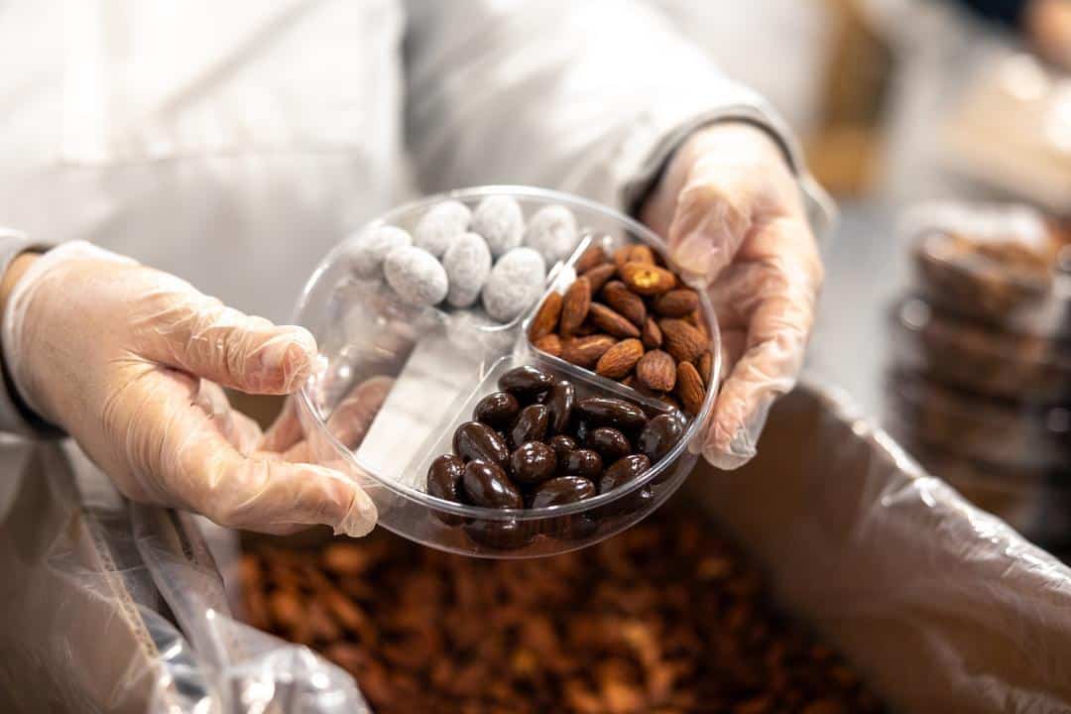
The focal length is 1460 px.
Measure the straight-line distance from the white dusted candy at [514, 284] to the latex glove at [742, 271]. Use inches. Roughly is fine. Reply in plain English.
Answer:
~5 inches
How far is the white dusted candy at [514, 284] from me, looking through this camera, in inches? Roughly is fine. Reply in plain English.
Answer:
Depth: 23 inches.
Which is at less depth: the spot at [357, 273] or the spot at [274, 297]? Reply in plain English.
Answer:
Should be the spot at [357, 273].
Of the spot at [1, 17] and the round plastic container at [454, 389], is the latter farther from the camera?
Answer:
No.
